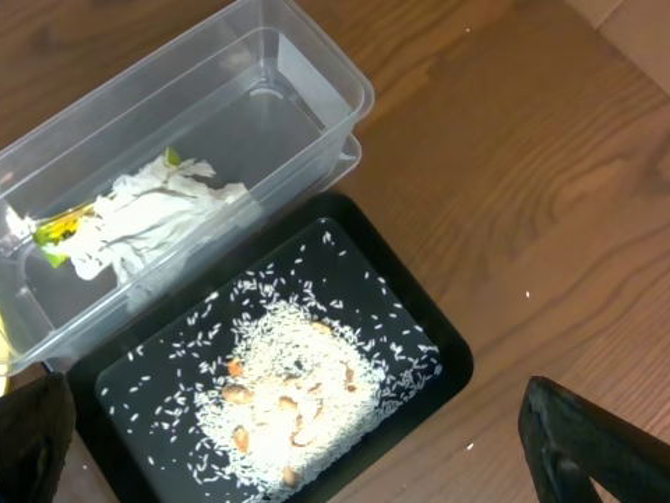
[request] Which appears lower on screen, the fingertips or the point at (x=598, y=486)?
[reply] the point at (x=598, y=486)
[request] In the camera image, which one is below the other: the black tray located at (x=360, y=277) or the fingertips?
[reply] the fingertips
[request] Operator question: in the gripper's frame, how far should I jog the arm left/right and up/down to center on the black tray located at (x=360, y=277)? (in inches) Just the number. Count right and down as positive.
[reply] 2.4, 4.6
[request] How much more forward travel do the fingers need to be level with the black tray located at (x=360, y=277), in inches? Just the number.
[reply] 11.1
